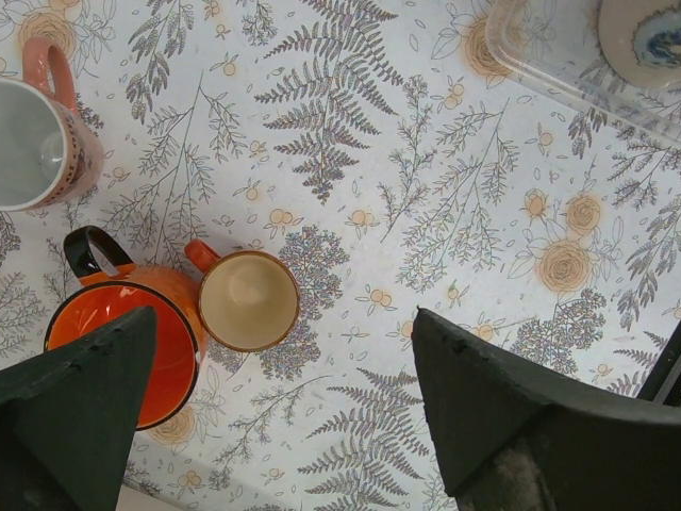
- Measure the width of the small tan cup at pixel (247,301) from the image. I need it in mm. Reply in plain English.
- For the small tan cup at pixel (247,301), the width is 61 mm.
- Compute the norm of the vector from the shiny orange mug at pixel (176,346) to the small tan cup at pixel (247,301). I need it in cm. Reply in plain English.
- The estimated distance from the small tan cup at pixel (247,301) to the shiny orange mug at pixel (176,346) is 5.1 cm.
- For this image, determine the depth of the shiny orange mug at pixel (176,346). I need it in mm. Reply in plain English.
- In camera coordinates, the shiny orange mug at pixel (176,346) has a depth of 274 mm.
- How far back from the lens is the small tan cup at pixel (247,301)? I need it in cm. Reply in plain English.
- From the viewpoint of this photo, the small tan cup at pixel (247,301) is 29.0 cm away.
